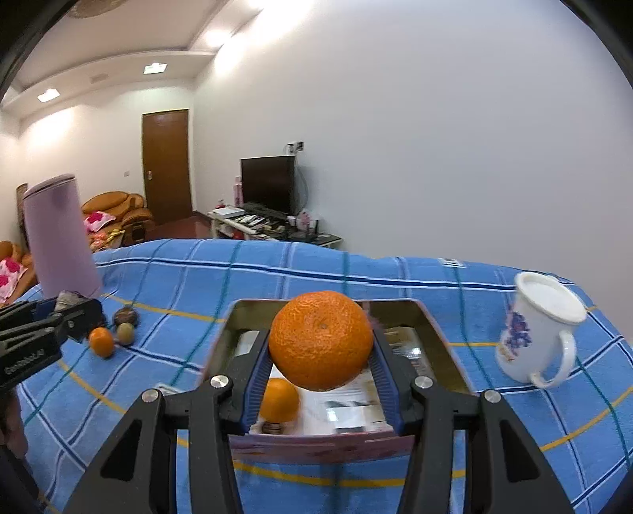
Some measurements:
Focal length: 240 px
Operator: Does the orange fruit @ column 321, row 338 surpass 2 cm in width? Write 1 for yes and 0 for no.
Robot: 1
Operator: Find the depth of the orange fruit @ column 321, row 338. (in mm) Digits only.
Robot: 94
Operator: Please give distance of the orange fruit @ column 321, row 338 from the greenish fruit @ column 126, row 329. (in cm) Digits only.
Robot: 27.0
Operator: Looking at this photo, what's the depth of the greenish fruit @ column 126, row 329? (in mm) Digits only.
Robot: 220
